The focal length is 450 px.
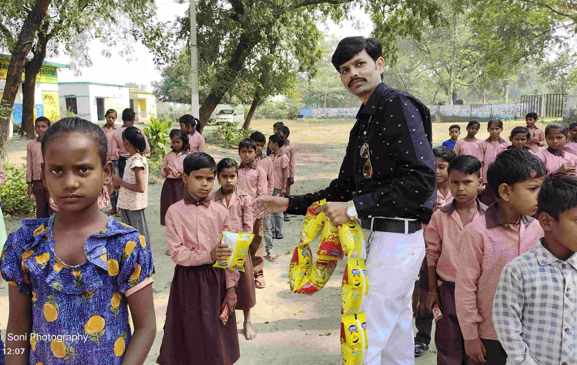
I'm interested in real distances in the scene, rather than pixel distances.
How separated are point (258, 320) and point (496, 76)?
13858 mm

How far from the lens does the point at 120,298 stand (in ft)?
4.99

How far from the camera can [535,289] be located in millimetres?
1813

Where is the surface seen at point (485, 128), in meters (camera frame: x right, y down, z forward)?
(11.89, -3.27, 27.08)

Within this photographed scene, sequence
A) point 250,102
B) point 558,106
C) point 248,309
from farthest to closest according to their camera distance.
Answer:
point 558,106 → point 250,102 → point 248,309

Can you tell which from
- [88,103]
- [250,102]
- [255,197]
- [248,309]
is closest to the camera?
[248,309]

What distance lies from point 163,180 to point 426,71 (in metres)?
48.9

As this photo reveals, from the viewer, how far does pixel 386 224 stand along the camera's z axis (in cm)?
212

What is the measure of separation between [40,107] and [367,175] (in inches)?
1086

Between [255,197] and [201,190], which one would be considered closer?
[201,190]

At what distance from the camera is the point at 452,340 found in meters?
2.71

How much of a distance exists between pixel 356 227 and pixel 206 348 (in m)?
1.46

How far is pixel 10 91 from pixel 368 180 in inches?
412

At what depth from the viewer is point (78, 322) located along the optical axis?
4.74ft

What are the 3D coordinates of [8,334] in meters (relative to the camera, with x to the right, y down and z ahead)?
(-0.93, 0.51, 1.49)

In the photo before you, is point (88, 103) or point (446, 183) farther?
point (88, 103)

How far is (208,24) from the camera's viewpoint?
48.9 ft

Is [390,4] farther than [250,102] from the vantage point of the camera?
No

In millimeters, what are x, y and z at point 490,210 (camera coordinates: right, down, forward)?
(1026, 141, 2271)

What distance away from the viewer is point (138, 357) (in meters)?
1.50

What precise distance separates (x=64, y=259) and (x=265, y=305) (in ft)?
10.5

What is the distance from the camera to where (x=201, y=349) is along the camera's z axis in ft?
9.51

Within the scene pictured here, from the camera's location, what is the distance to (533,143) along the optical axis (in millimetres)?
7434
